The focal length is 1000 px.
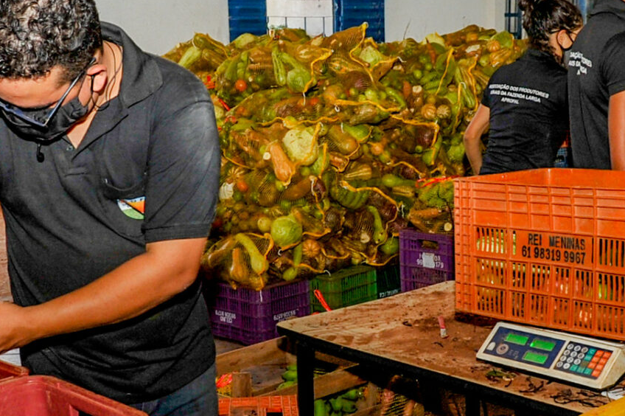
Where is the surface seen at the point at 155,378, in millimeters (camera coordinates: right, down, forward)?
(-445, 484, 2819)

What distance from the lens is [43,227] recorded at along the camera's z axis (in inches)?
107

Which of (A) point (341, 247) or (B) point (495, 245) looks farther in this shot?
(A) point (341, 247)

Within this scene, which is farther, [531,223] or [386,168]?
[386,168]

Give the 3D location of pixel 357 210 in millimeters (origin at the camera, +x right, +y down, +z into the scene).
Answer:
(283, 19, 6322)

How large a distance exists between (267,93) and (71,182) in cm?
396

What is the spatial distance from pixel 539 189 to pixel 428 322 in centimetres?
74

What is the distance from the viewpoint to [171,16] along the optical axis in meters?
9.25

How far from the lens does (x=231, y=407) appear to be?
13.4 ft

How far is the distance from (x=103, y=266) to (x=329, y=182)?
355 cm

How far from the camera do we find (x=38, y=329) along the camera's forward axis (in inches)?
94.8

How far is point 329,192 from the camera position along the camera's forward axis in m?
6.18

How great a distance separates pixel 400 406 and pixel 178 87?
277 centimetres

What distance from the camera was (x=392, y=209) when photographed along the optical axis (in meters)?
6.45

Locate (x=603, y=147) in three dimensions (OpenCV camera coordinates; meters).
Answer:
(1.07, -0.22, 3.68)

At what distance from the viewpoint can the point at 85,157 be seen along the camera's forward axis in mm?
2586

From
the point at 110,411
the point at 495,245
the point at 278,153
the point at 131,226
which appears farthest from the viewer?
the point at 278,153

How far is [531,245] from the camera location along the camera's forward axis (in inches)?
122

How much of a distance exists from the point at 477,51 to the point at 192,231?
18.0ft

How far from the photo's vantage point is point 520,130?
4923 mm

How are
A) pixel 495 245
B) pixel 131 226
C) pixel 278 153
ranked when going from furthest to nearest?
pixel 278 153
pixel 495 245
pixel 131 226

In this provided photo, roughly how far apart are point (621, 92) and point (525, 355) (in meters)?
1.04

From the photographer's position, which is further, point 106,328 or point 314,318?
point 314,318
